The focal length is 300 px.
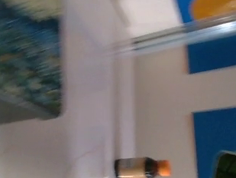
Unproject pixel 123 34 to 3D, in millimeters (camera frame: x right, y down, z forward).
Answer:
(12, -135, 772)

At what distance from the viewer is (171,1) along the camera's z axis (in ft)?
2.574

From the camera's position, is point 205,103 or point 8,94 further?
point 205,103

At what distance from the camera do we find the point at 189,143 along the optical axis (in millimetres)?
747

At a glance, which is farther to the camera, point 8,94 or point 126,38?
point 126,38

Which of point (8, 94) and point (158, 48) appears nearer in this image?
point (8, 94)

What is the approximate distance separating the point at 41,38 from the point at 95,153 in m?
0.295

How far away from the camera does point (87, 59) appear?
537mm

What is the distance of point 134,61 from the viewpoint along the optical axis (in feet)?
2.983

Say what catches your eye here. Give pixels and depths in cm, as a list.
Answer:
- small brown bottle (138, 168): 54.1 cm

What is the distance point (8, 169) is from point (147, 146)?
0.520 metres

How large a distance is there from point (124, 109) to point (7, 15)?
48.8 cm

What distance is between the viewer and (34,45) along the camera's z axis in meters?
0.234

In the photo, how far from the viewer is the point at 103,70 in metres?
0.600

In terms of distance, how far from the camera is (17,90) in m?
0.204

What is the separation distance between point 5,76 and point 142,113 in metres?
0.651

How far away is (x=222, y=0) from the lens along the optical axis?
0.790 metres

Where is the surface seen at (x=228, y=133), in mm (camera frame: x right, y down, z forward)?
(262, 106, 728)
